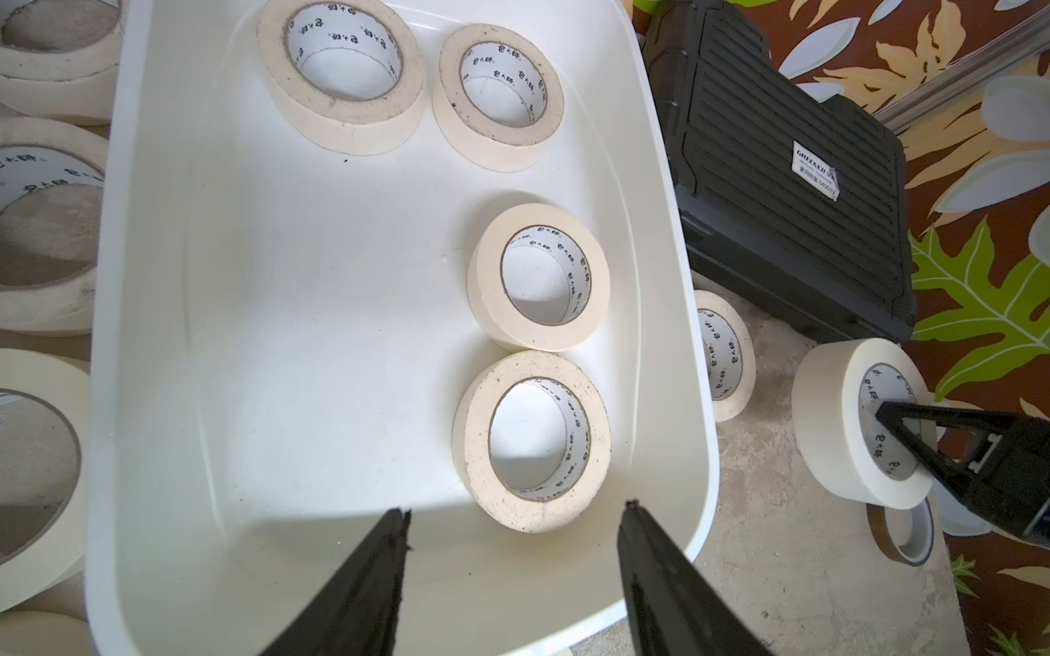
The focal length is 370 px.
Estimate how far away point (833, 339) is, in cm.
41.8
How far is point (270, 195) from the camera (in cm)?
26.9
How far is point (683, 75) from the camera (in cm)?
34.9
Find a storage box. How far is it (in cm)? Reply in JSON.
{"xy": [319, 296], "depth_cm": 26.7}
